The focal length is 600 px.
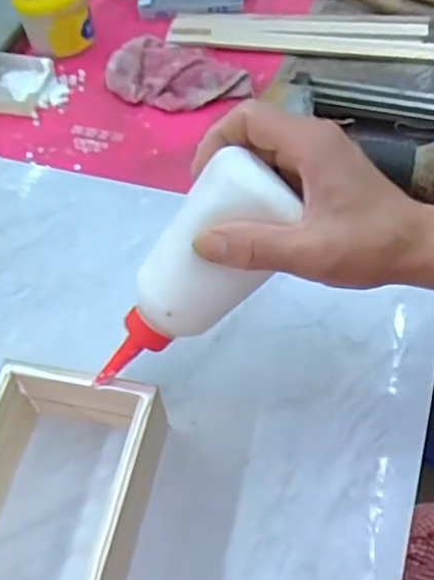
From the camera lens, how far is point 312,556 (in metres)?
0.35

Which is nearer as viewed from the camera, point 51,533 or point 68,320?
point 51,533

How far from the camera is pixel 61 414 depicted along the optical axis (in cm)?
40.3

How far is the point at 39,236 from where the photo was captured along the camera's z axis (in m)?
0.52

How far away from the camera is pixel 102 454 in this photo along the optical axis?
392 mm

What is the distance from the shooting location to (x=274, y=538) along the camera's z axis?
0.35 metres

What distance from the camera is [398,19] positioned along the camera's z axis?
0.69 m

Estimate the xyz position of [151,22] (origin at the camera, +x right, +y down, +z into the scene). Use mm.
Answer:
(-76, -310, 730)

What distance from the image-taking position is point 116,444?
0.39 metres

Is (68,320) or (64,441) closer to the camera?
(64,441)

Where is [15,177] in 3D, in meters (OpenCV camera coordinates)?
(-0.183, -0.101, 0.558)

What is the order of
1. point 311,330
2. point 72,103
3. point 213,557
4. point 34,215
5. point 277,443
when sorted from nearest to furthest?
point 213,557 → point 277,443 → point 311,330 → point 34,215 → point 72,103

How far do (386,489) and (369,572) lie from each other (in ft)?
0.17

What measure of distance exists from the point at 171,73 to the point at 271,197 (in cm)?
38.4

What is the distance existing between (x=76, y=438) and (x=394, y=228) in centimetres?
24.5

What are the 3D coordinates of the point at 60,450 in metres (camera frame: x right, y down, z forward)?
(-0.105, 0.107, 0.396)

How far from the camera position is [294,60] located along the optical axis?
2.187ft

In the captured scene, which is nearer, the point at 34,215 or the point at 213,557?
the point at 213,557

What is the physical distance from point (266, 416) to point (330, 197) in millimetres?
170

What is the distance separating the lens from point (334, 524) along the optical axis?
358 mm

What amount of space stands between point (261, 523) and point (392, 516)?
3.19 inches

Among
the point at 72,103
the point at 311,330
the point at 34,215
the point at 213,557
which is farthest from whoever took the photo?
the point at 72,103

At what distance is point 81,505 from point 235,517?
9.9 centimetres
